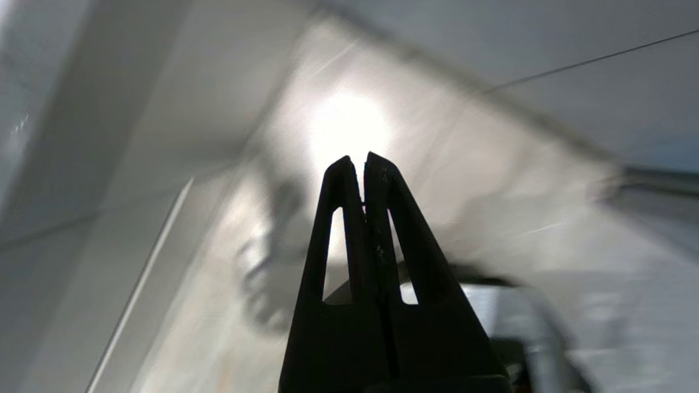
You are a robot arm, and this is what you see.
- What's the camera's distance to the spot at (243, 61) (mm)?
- Around 539mm.
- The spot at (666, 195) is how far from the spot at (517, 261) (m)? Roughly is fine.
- Around 0.32m.
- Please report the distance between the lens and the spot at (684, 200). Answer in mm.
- Around 811mm.
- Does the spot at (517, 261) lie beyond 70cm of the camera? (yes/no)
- Yes.
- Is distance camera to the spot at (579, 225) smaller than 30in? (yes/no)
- No.
